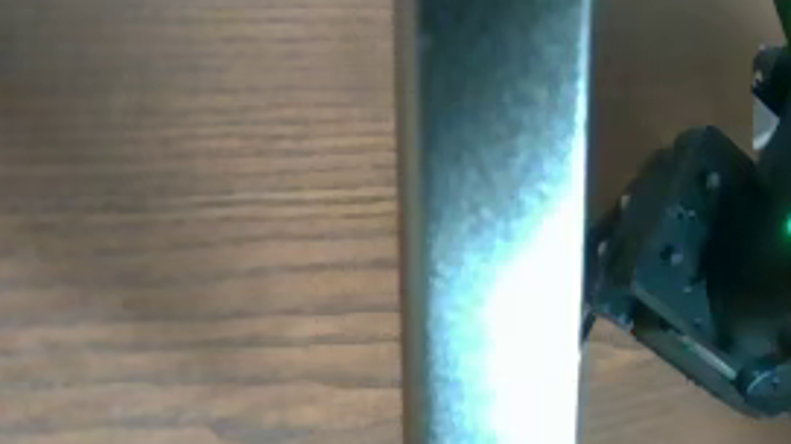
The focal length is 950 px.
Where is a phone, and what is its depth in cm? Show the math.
Pixel: (497, 261)
Edges: (403, 344), (575, 349)
Span in the image = sqrt((575 - 403)^2 + (349 - 344)^2) = 172 px
Real span ≈ 1.1 cm
Distance from the camera = focal length * real span / span in the image = 950 * 1.1 / 172 = 6.1 cm
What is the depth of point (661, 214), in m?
0.301
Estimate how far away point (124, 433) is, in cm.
32.0
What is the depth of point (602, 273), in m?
0.313
